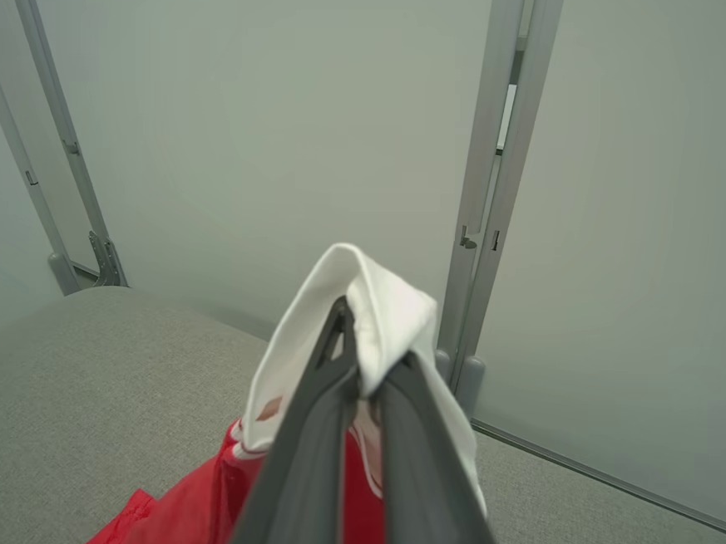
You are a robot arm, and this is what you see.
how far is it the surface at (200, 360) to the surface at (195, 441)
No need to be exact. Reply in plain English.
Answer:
That's roughly 13 centimetres.
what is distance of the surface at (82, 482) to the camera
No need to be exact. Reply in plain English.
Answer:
It's 38 centimetres away.
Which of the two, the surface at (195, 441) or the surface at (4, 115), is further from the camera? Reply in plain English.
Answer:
The surface at (4, 115) is deeper.
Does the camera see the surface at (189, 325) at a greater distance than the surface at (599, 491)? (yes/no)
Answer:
yes
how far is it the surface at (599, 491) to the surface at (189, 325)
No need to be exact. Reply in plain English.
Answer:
Estimated: 52 centimetres.
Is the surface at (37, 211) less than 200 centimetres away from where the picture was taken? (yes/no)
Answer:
yes
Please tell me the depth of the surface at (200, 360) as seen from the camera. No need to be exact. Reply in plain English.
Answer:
52 centimetres or so.
